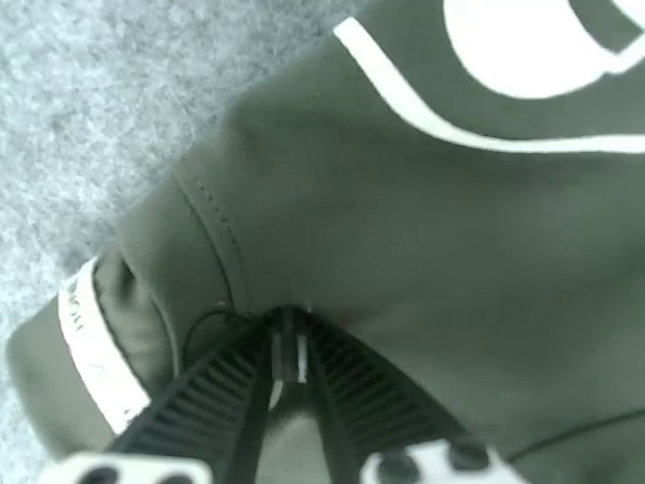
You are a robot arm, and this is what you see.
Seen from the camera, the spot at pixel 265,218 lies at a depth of 11.0 centimeters.
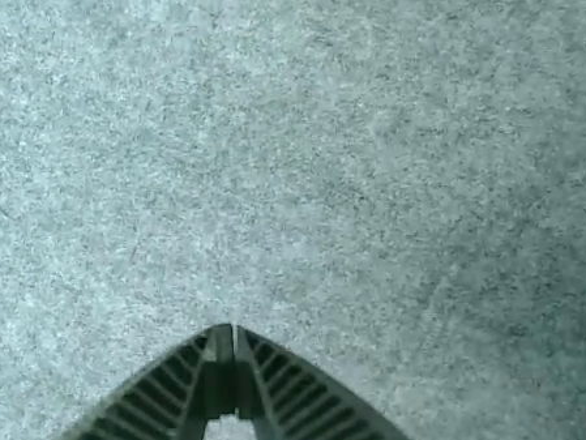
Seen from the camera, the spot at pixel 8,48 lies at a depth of 32.6 centimeters.
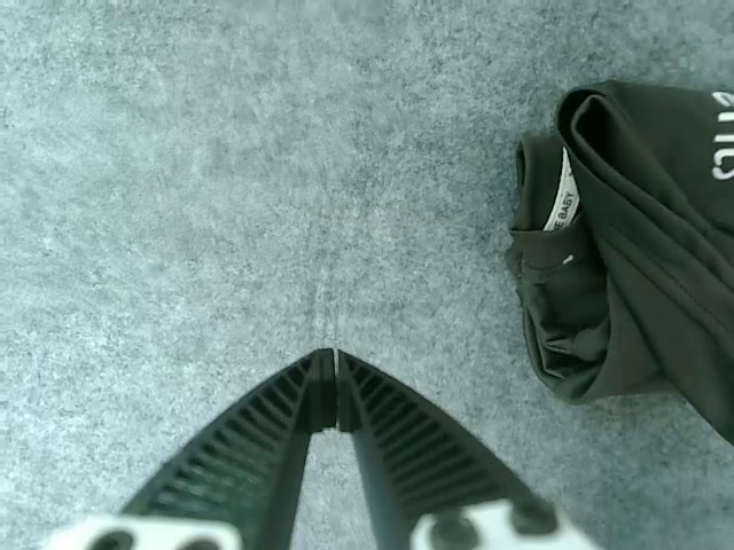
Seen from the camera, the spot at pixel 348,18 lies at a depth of 24.7 centimeters.
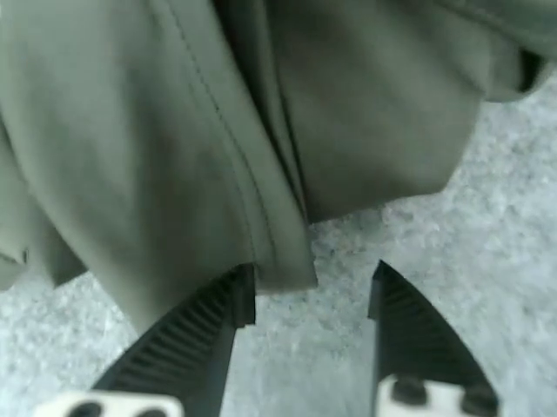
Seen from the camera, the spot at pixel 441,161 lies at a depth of 12.7 centimeters.
